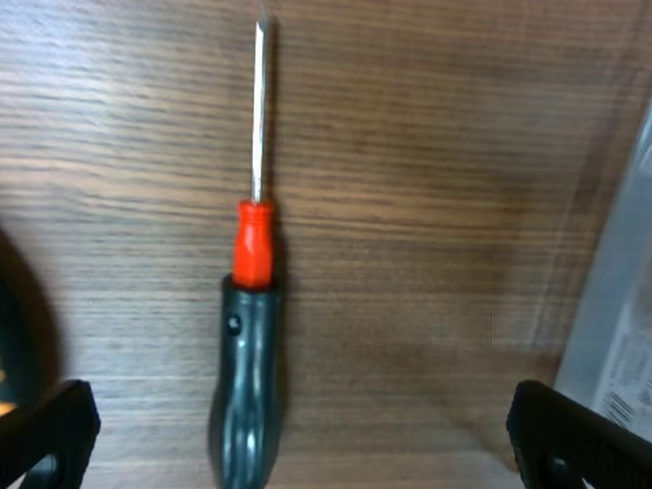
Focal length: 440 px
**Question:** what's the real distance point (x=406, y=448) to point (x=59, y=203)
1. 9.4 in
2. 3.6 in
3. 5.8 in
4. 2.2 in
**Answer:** 3

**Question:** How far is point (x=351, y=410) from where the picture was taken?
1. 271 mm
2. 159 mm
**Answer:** 2

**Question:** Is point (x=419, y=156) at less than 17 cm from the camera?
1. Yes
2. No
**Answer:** 1

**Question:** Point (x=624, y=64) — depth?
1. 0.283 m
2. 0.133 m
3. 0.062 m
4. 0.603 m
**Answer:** 2

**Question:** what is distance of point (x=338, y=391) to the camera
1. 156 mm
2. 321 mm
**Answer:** 1

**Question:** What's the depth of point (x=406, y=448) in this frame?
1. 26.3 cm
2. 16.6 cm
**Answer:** 2

